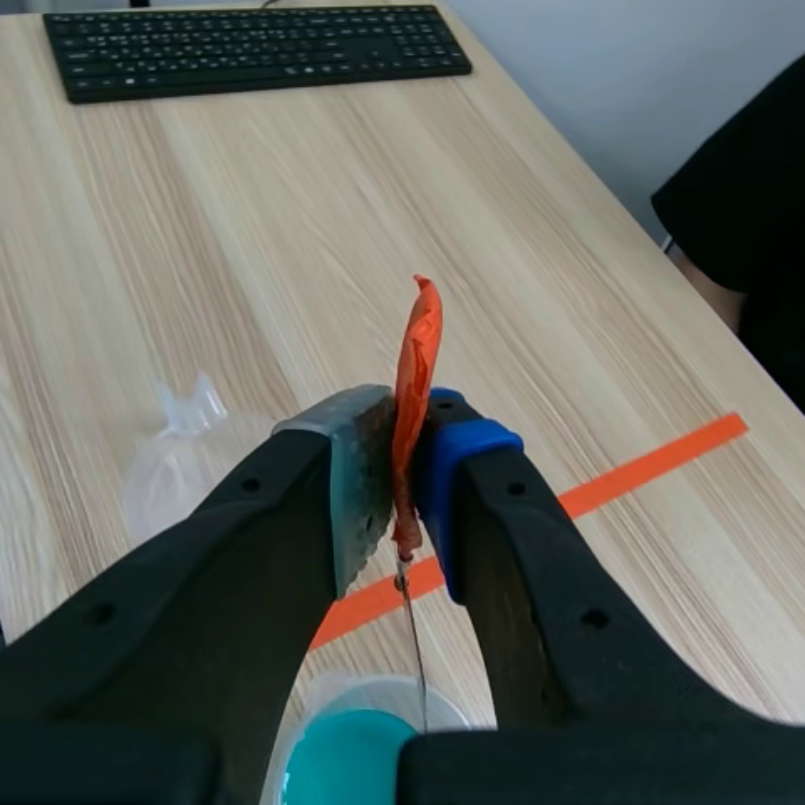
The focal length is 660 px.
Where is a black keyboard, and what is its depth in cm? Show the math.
Pixel: (143, 54)
Endpoints: (55, 58), (461, 49)
Apparent span = sqrt((461 - 55)^2 + (58 - 49)^2) = 406 px
Real span ≈ 40.4 cm
Distance from the camera = focal length * real span / apparent span = 660 * 40.4 / 406 = 65.7 cm
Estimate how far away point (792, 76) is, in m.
0.58
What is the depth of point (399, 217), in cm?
59.1
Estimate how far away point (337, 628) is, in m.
0.39
